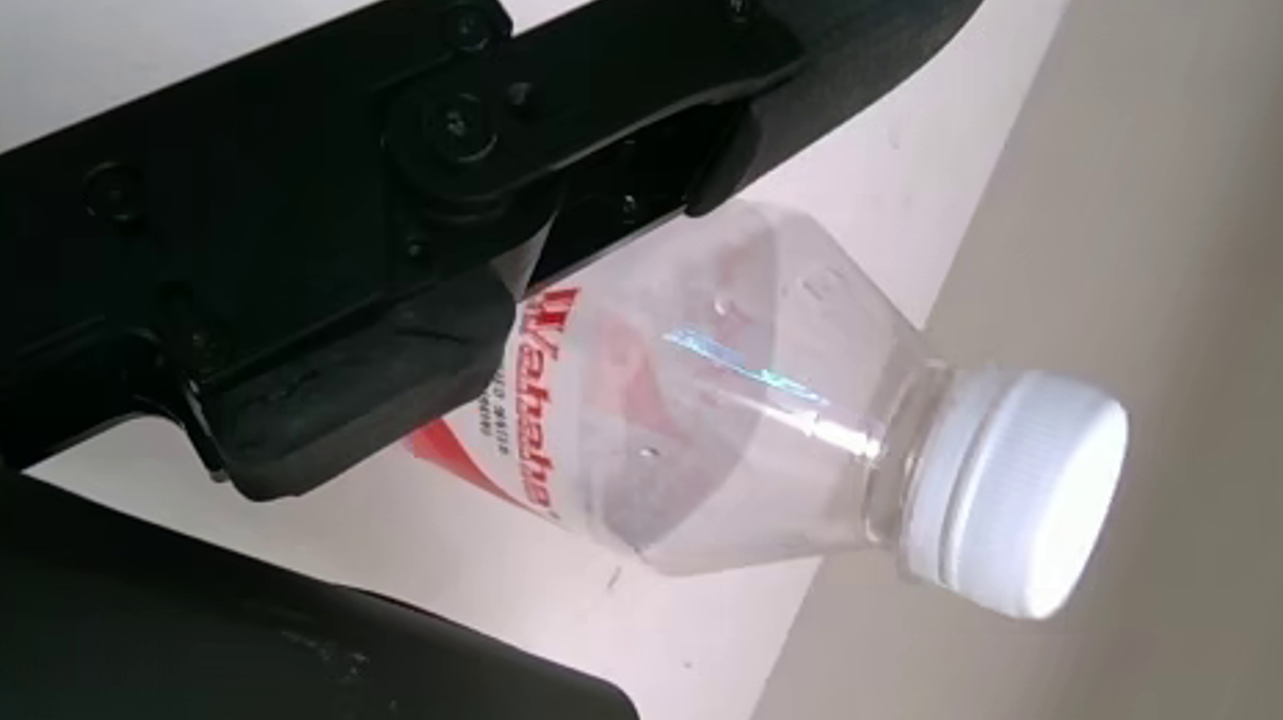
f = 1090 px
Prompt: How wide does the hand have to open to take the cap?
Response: 2.6 centimeters

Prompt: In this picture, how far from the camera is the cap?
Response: 13.9 centimeters

